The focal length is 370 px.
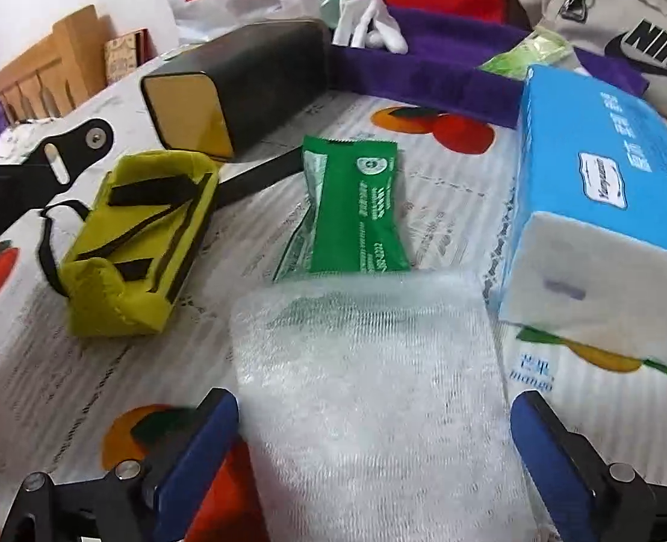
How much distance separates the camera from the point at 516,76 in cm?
22.0

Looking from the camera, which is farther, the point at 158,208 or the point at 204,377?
the point at 158,208

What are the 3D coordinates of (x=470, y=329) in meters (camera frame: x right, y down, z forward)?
(0.050, 0.021, 0.127)

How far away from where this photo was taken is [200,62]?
186 millimetres

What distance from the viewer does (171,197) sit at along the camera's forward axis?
169 millimetres

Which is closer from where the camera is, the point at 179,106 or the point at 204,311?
the point at 204,311

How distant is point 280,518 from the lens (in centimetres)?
9.3

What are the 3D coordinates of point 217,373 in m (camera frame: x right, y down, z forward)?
(-0.043, 0.036, 0.127)

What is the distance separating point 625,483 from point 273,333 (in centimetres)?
12.1

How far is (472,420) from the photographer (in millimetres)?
106

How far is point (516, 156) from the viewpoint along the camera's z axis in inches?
7.88

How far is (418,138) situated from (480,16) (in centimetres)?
29.7

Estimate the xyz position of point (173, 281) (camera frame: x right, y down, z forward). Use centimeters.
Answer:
(-6.5, 0.3, 14.0)

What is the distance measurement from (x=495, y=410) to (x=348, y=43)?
0.342m

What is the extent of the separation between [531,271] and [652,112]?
0.142 metres

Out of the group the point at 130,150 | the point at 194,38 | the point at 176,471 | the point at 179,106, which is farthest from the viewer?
the point at 194,38

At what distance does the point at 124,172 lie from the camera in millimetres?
175

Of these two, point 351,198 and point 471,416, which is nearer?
point 471,416

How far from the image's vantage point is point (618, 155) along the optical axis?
0.331 feet

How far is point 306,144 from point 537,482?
0.198 m

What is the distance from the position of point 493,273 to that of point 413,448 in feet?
0.264

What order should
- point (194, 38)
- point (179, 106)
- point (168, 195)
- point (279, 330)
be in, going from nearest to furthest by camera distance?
point (279, 330), point (168, 195), point (179, 106), point (194, 38)

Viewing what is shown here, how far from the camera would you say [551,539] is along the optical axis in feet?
0.247
